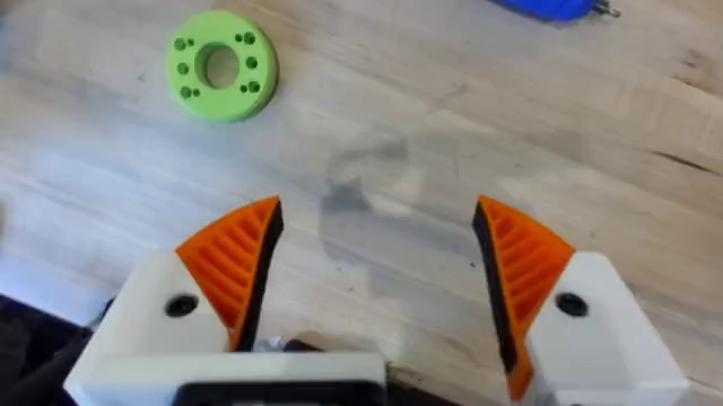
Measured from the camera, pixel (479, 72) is 28 centimetres away.
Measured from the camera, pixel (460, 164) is 29 centimetres away.
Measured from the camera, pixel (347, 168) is 29 centimetres away.
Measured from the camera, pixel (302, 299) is 31 centimetres away.
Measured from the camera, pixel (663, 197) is 29 centimetres away.
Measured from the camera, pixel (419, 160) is 29 centimetres away.
